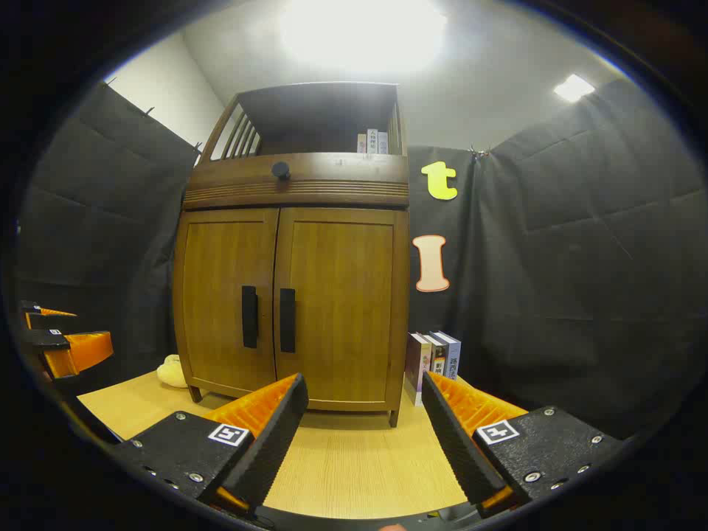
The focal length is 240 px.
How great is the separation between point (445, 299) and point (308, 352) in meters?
0.825

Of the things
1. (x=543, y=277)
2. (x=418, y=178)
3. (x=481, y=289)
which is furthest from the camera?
(x=418, y=178)

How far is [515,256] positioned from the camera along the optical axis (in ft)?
2.451

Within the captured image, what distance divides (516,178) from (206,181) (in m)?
1.106

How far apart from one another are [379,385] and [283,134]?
118.4 cm

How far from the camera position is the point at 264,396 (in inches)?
4.42

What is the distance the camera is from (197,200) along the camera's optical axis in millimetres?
476

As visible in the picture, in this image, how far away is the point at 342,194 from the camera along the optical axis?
1.575ft

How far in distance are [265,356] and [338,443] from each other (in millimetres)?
290

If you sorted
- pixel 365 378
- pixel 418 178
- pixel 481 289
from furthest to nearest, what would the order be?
pixel 418 178 > pixel 481 289 > pixel 365 378

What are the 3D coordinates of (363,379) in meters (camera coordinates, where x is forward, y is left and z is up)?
(0.456, -0.018, -0.278)

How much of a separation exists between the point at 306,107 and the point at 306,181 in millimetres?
569

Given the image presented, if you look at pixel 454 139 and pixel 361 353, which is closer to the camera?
pixel 361 353

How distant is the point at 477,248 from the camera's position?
3.266 feet

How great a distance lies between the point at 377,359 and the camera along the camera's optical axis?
1.498 feet

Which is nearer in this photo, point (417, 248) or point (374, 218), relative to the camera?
point (374, 218)

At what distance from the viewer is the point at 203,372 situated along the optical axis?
18.04 inches

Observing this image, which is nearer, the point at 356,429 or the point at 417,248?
the point at 356,429

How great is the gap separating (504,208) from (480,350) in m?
0.693

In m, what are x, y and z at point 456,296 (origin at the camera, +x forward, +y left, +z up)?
(1.076, -0.506, -0.170)

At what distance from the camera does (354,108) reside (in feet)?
2.376

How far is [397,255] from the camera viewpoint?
1.539 ft

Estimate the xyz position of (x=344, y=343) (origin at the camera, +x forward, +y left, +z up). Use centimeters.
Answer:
(46.1, 2.0, -18.1)
